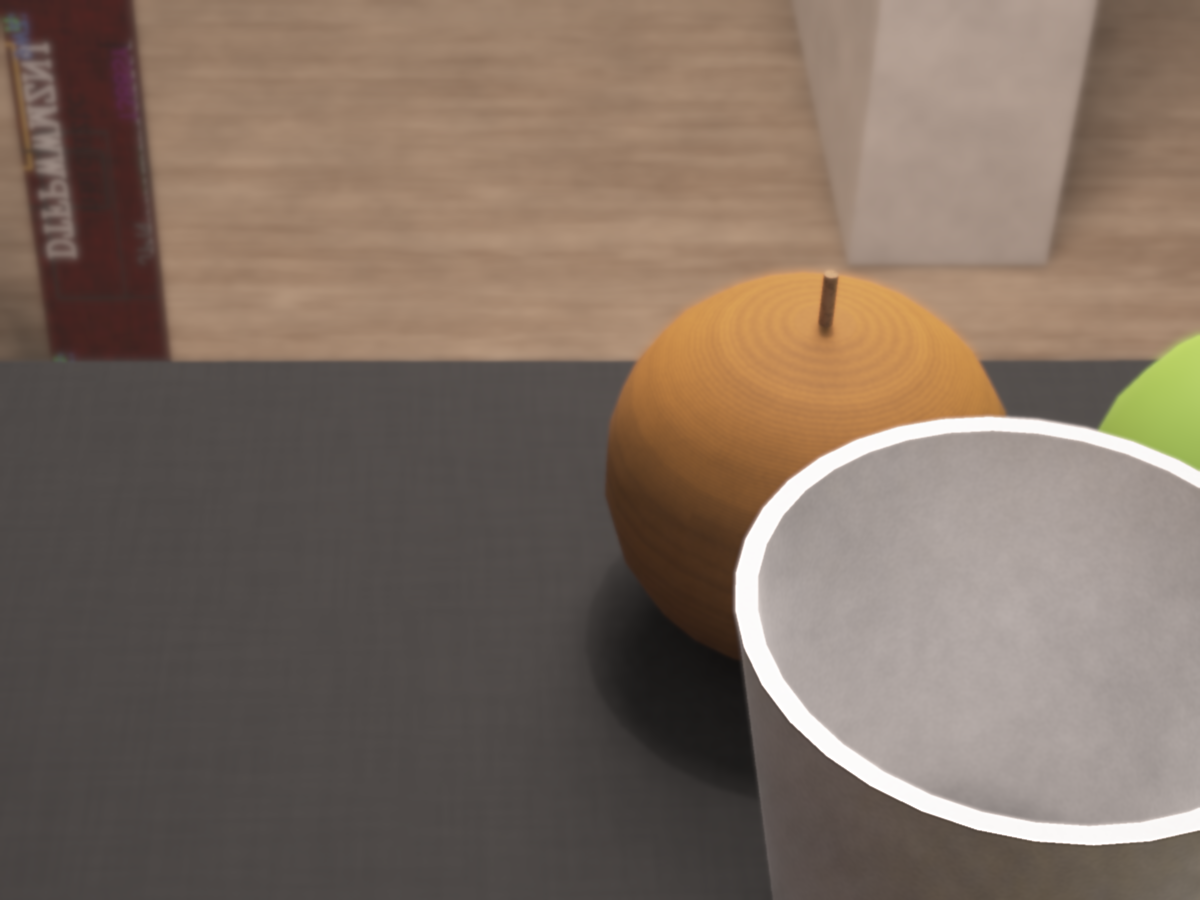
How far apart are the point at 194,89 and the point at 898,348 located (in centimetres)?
171.7

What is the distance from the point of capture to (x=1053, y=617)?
374mm

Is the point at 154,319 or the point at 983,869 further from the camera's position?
the point at 154,319

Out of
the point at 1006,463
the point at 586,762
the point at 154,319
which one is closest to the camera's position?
the point at 1006,463

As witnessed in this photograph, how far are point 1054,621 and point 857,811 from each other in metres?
0.077

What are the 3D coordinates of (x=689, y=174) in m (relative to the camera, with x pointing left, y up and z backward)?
(-0.074, 0.229, -1.965)

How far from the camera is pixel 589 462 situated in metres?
0.468

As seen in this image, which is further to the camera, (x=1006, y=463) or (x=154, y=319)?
(x=154, y=319)

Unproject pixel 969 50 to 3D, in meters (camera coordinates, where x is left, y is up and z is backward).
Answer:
(-0.273, 0.295, -1.747)

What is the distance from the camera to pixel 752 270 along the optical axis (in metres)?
1.865

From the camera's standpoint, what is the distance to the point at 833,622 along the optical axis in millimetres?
365

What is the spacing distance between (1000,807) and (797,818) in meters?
0.079

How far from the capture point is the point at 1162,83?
210.1 centimetres

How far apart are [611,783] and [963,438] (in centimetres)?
9.1

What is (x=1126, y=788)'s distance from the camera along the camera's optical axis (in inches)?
14.85

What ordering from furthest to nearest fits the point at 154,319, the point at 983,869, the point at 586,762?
the point at 154,319 → the point at 586,762 → the point at 983,869

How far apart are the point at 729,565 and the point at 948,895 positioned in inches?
3.53

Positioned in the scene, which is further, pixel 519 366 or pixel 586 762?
pixel 519 366

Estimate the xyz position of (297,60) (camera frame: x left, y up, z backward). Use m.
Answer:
(0.266, 0.342, -2.080)

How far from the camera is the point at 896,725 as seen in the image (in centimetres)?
38.5

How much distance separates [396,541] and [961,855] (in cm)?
17.1

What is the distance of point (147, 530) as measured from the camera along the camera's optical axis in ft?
1.471

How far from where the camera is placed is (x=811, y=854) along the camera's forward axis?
33.0 centimetres
